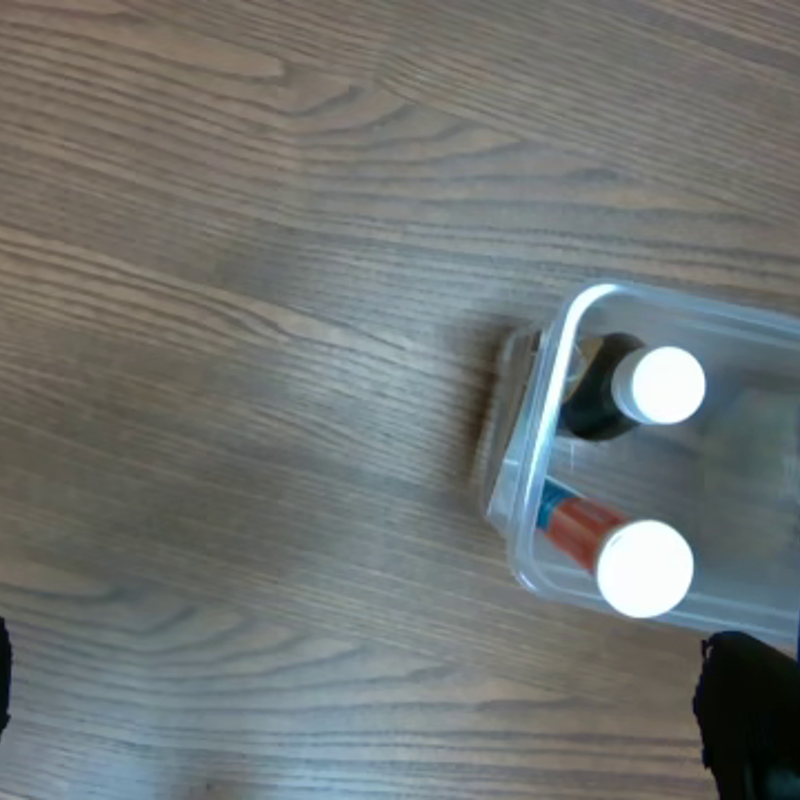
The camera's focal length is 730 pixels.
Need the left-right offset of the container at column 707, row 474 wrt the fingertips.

right by 196 mm

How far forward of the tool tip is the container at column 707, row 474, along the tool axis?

268 mm

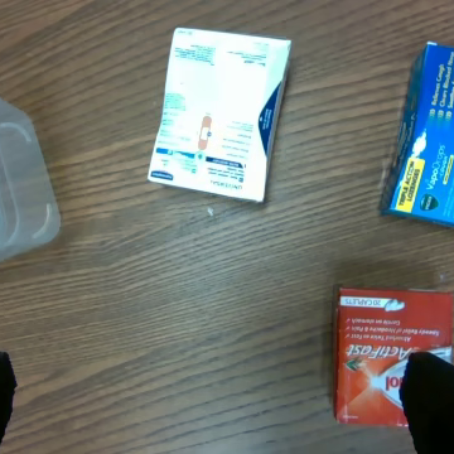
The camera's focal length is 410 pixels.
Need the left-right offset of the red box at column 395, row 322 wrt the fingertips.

right by 123 mm

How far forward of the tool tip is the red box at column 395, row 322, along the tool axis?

141 mm

